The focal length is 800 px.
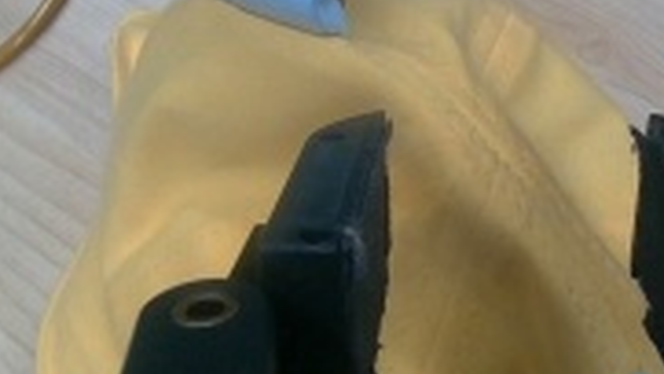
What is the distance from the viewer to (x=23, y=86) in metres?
0.28

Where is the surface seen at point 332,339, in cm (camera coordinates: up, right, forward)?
(-1.4, 0.0, 7.6)

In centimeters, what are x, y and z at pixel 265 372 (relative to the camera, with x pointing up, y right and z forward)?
(-1.4, -0.5, 6.4)

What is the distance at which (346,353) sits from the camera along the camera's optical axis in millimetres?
76

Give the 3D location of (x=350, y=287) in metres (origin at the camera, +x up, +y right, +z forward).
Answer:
(-0.009, 0.002, 0.075)

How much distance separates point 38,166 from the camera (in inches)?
10.63

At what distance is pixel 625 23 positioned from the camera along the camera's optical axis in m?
0.31

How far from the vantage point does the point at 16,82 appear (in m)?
0.28

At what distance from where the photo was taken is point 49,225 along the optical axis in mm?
262

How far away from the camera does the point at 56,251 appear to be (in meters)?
0.26

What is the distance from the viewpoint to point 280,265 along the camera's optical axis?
0.243ft

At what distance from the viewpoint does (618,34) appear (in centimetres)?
30.9
